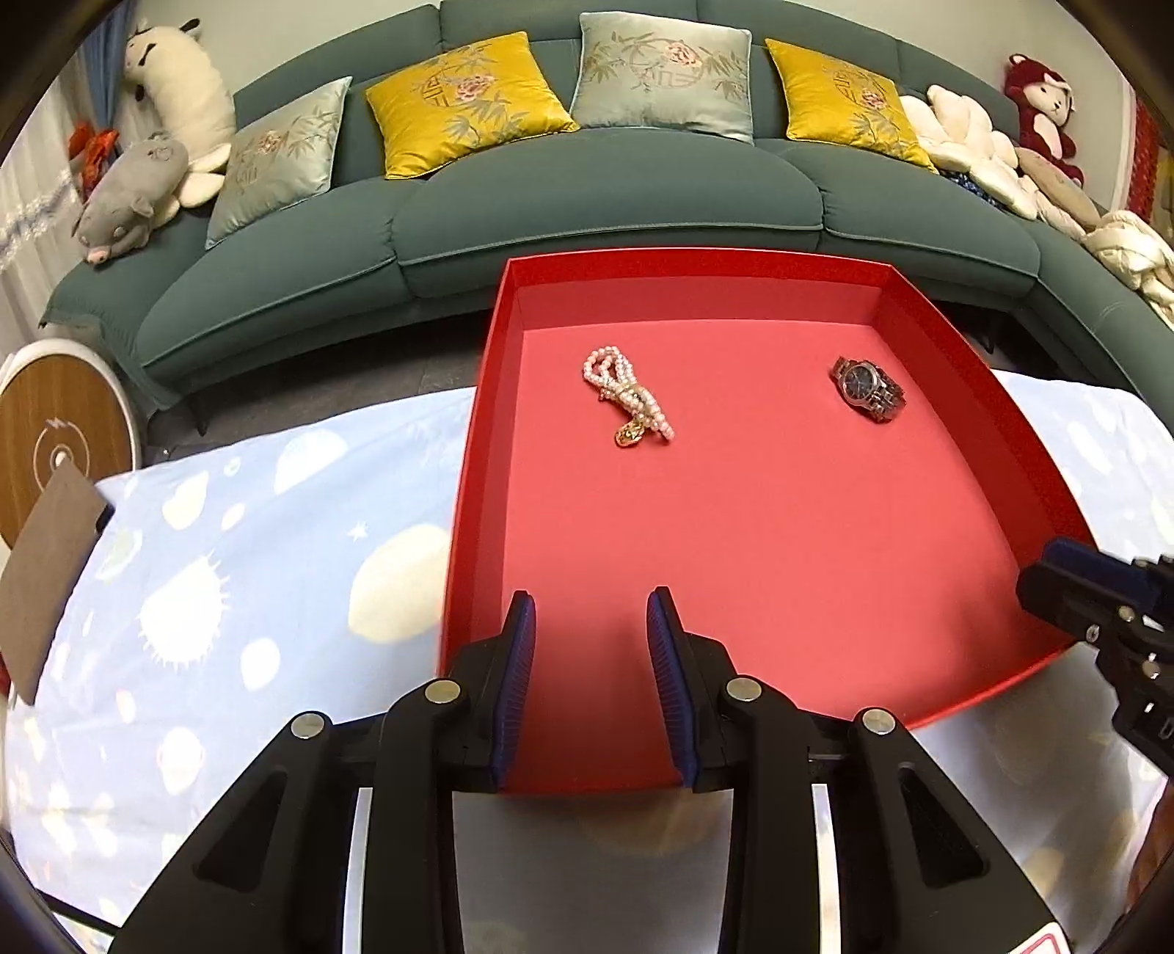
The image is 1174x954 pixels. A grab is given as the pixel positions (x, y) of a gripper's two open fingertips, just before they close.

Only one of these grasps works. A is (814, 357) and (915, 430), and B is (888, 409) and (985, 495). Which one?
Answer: A

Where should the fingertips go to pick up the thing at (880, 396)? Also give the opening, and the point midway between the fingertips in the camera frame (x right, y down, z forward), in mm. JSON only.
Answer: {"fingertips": [[820, 360], [910, 426]], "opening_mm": 64, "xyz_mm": [149, -55, 210]}

